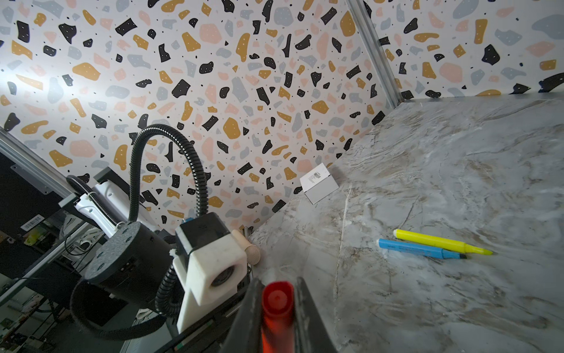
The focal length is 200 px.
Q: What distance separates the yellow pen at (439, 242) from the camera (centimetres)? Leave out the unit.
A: 30.3
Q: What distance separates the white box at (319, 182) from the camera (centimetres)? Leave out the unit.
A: 56.7
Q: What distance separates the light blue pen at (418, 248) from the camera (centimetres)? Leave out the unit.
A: 31.5
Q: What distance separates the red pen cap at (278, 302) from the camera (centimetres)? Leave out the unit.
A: 7.6
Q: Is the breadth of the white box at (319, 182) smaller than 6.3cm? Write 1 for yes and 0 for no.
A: 0
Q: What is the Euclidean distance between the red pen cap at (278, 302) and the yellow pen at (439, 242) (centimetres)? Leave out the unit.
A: 34.0
